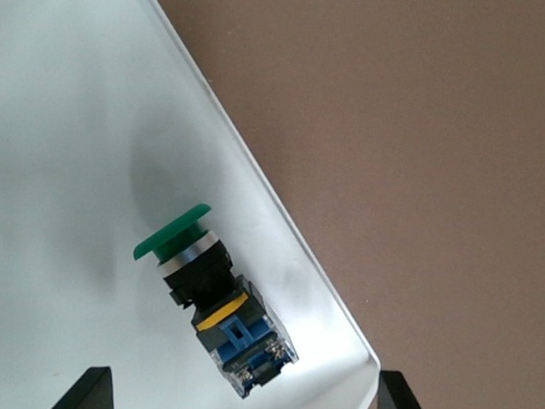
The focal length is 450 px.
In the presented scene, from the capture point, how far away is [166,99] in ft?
0.689

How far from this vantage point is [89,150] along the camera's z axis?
20.9 centimetres

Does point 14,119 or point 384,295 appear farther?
point 384,295

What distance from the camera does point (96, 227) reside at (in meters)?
0.210

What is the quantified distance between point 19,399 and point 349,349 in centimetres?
15.8

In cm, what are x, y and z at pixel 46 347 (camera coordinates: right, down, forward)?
(-10.6, 6.7, 20.9)

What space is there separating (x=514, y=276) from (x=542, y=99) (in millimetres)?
122

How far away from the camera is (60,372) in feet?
0.689

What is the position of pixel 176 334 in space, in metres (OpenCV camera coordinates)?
(-0.045, 0.062, 0.214)

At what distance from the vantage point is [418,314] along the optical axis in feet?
0.991

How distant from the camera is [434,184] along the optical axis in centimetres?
30.0

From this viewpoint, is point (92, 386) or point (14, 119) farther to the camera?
point (14, 119)

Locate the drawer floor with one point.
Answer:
(33, 168)

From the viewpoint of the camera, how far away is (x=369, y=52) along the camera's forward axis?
0.294 meters

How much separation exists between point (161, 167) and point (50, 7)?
87mm

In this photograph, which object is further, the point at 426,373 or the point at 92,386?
the point at 426,373

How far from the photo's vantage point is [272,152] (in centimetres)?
29.1

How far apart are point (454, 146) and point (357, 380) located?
0.170 metres

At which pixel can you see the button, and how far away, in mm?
(212, 300), 184 mm
